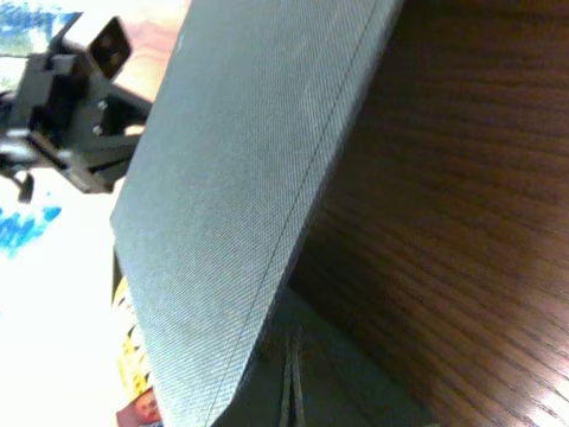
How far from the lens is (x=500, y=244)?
0.116 m

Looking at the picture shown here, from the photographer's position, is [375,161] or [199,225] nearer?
[199,225]

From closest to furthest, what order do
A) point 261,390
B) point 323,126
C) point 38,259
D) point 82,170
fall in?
1. point 261,390
2. point 323,126
3. point 82,170
4. point 38,259

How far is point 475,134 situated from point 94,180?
260 mm

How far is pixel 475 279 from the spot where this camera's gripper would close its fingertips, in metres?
0.069

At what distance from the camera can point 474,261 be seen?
124 millimetres

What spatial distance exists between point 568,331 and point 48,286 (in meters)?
1.362

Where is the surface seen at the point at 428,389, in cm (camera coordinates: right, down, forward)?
(5.2, 6.4, 13.9)

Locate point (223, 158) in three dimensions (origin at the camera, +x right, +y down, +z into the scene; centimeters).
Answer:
(-2.0, -1.8, 12.3)

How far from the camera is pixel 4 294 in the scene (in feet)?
3.719

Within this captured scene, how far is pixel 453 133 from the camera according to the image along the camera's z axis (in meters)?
0.130

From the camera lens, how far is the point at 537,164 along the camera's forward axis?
4.23 inches

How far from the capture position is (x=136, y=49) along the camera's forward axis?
0.596m

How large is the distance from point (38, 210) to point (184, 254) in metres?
1.180

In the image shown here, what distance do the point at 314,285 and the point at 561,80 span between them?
0.133 m

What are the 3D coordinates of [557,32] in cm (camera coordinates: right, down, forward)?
(7.4, -4.9, 10.3)

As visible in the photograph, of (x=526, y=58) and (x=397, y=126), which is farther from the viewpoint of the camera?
(x=397, y=126)

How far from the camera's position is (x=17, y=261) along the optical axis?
1118 mm

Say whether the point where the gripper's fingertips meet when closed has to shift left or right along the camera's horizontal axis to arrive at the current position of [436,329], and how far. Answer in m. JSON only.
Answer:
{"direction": "right", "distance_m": 0.054}

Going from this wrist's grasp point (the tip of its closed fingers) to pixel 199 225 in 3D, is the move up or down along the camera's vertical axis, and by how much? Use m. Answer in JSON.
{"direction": "up", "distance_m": 0.030}

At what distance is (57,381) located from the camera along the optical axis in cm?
130.8

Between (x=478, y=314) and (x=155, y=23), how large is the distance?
0.513 m

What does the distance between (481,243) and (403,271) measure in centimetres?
3.4

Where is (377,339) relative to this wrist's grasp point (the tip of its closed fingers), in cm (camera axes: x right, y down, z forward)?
(3.9, 1.8, 6.6)

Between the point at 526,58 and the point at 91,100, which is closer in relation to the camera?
the point at 526,58

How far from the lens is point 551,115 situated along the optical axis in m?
0.104

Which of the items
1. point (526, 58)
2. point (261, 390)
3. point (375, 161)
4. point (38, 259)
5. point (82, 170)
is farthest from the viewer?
point (38, 259)
